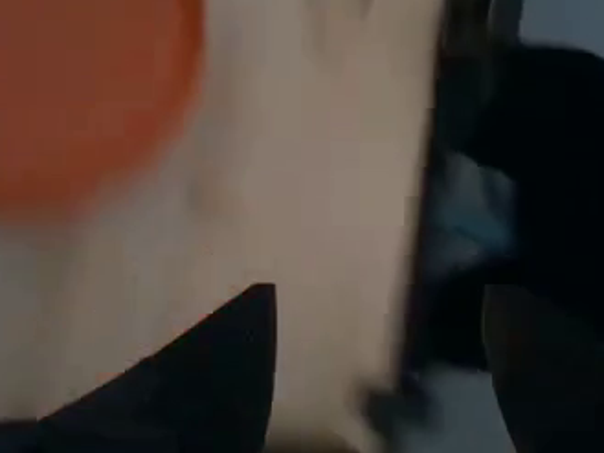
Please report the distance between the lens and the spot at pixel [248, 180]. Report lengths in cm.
Depth: 35.8 centimetres.
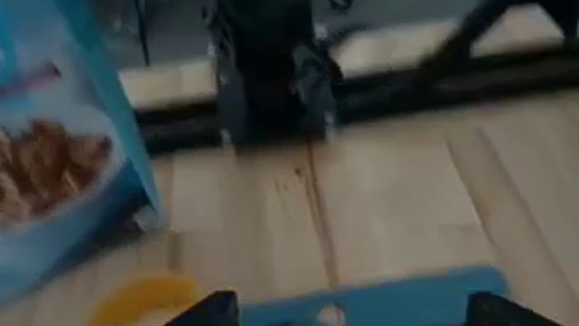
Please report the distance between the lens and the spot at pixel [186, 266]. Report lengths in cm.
Depth: 50.3 centimetres.
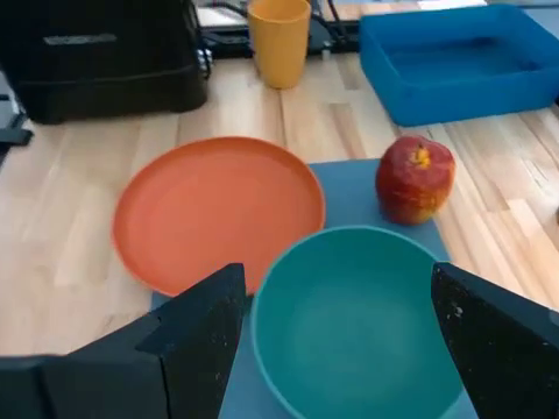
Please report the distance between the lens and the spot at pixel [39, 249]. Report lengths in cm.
Depth: 38.4 centimetres.
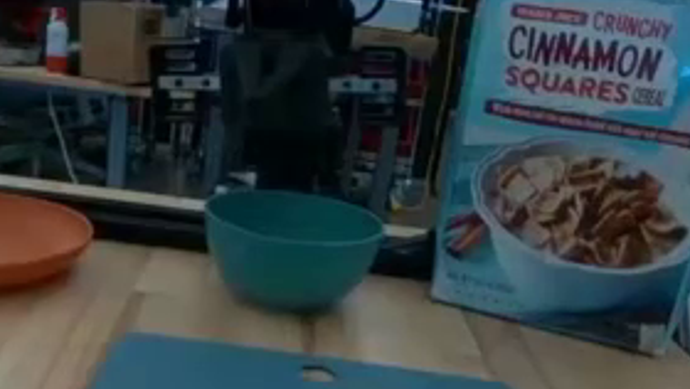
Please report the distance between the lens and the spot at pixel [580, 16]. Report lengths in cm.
Depth: 63.8 centimetres.
